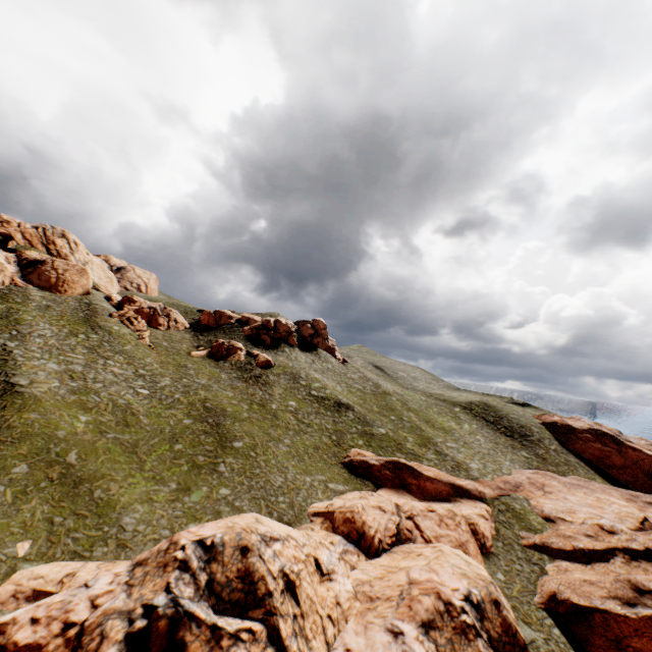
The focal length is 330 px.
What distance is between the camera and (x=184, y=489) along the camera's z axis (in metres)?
29.4

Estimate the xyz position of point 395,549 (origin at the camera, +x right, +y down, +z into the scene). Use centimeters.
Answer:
(597, 1914, 2791)

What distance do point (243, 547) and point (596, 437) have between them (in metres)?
72.2

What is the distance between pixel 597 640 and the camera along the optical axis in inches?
989

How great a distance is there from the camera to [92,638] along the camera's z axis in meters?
14.5

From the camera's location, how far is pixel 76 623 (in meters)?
15.1

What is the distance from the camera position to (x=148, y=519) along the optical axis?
25.4 m

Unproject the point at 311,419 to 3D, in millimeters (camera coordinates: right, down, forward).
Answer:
(-2196, 13859, 48469)

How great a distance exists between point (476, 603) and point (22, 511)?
103 feet

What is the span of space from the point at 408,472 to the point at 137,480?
2903cm

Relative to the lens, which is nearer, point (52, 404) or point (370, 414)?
point (52, 404)

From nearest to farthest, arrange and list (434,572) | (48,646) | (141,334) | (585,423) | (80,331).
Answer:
(48,646) < (434,572) < (80,331) < (141,334) < (585,423)

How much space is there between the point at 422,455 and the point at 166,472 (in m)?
33.6

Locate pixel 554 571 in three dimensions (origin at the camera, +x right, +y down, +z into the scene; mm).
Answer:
(22264, 23850, 31734)

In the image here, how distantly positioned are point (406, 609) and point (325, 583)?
5785 mm

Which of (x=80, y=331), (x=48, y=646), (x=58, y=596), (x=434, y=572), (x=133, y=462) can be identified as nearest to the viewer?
(x=48, y=646)

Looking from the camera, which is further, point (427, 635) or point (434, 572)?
point (434, 572)

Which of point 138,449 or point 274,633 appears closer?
point 274,633

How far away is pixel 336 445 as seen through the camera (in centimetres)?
4434

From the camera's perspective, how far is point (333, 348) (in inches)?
3088

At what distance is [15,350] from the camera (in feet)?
123

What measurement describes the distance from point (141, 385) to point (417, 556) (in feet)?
123

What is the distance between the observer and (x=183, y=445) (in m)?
34.8
